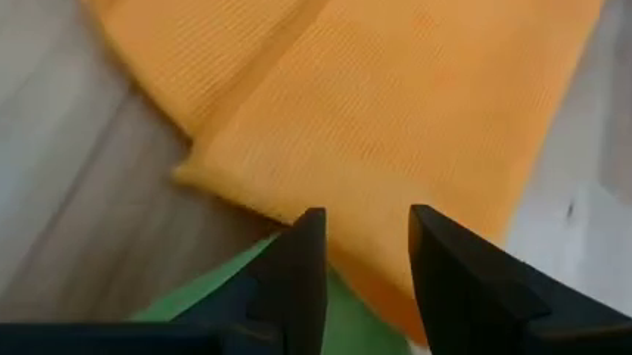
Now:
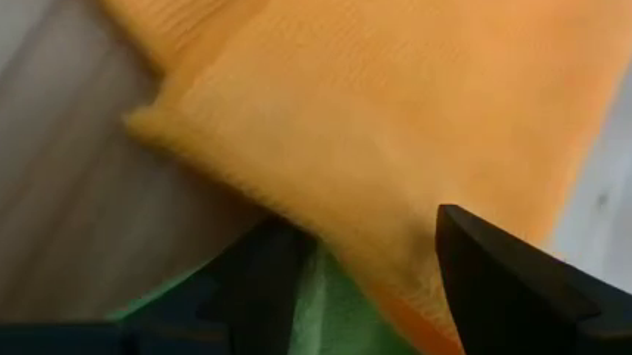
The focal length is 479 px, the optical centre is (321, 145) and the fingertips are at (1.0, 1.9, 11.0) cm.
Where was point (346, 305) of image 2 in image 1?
[335, 292]
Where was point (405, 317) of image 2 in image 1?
[377, 292]
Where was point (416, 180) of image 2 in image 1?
[385, 191]
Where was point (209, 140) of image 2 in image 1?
[228, 180]
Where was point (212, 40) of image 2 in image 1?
[223, 114]
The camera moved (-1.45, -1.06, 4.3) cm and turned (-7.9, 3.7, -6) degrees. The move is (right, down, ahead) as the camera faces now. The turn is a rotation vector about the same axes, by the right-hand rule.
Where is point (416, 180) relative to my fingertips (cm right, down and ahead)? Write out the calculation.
In image 1: (385, 191)
Lens distortion: small
Without the rotation = (385, 191) rotated by (7.9, -3.7, 6) degrees = (352, 130)
Parallax in x = 352 - 416 = -64 px
Pixels from centre = 352 - 321 = 31 px
Depth = (focal length * move right - pixels from centre * move ahead) / parallax = (479 * (-1.45) - 31 * 4.3) / (-64) = (-694.55 - 133.3) / (-64) = -827.85 / (-64) = 12.9 cm
Right of the camera = (x - centre x) * depth / focal length = (416 - 321) * 12.9 / 479 = 2.6 cm
Down from the camera = (y - centre y) * depth / focal length = (180 - 145) * 12.9 / 479 = 0.9 cm
Offset = (right, down, depth) - fingertips = (2.6, 0.9, 12.9) - (1.0, 1.9, 11.0) = (1.6, -1.0, 1.9) cm
Between the fingers? no
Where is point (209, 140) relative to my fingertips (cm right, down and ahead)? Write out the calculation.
In image 1: (228, 180)
Lens distortion: small
Without the rotation = (228, 180) rotated by (7.9, -3.7, 6) degrees = (196, 102)
Parallax in y = 102 - 140 = -38 px
Pixels from centre = 102 - 145 = -43 px
Depth = (focal length * move down - pixels from centre * move ahead) / parallax = (479 * (-1.06) - (-43) * 4.3) / (-38) = (-507.74 - (-184.9)) / (-38) = -322.84 / (-38) = 8.5 cm
Right of the camera = (x - centre x) * depth / focal length = (209 - 321) * 8.5 / 479 = -2.0 cm
Down from the camera = (y - centre y) * depth / focal length = (140 - 145) * 8.5 / 479 = -0.1 cm
Offset = (right, down, depth) - fingertips = (-2.0, -0.1, 8.5) - (1.0, 1.9, 11.0) = (-3.0, -2.0, -2.5) cm
Between the fingers? no
